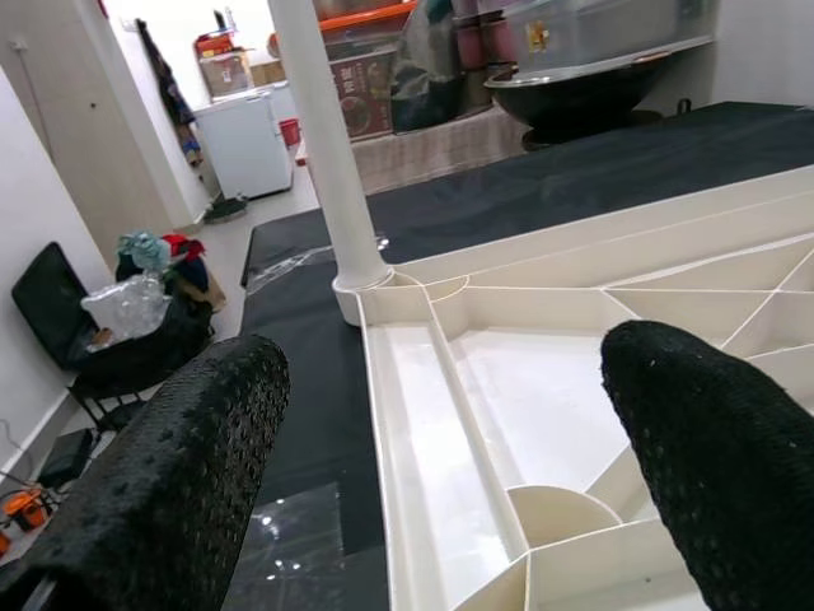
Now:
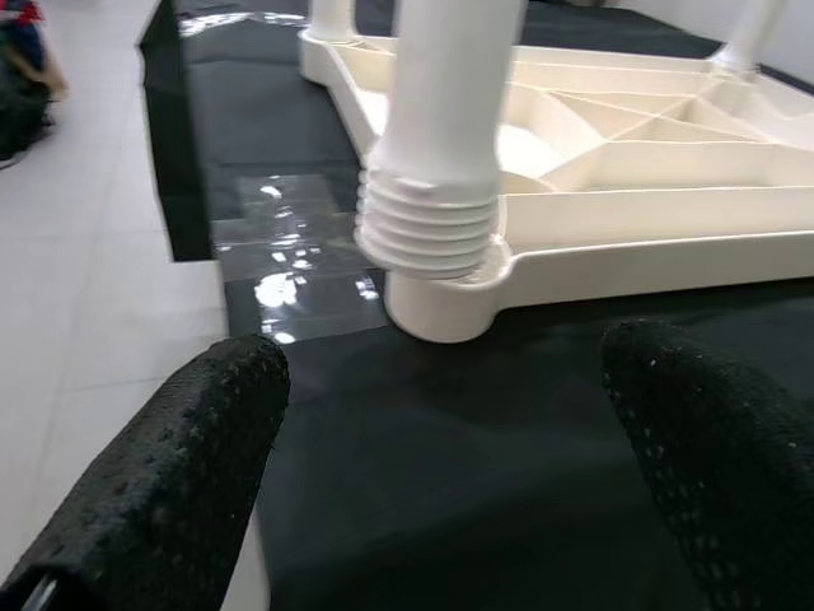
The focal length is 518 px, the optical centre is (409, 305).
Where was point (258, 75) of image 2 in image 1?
[296, 339]
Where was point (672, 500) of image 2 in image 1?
on the gripper
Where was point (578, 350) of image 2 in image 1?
out of view
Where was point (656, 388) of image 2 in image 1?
on the gripper
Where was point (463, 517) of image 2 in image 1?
out of view
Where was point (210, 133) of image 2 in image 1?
hidden
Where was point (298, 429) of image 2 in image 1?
out of view
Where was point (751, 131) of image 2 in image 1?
out of view
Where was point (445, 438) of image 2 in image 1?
out of view
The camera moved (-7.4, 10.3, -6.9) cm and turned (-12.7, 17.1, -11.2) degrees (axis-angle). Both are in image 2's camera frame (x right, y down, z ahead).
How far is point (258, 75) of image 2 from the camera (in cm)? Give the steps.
Same point in image 1: (296, 339)
Lens distortion: small
Corrected for the turn = (296, 339) rotated by (12.7, -17.1, 11.2) degrees = (121, 178)
Parallax in x = 121 - 258 = -137 px
Pixels from centre = 121 - 409 = -288 px
Depth = (focal length · move right - pixels from centre · move ahead) / parallax = (518 · (-7.4) - (-288) · (-6.9)) / (-137) = (-3833.2 - 1987.2) / (-137) = -5820.4 / (-137) = 42.5 cm
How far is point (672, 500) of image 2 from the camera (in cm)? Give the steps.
Same point in image 1: it moves with the camera, so can't triangulate
Estimated depth ≈ 7.8 cm
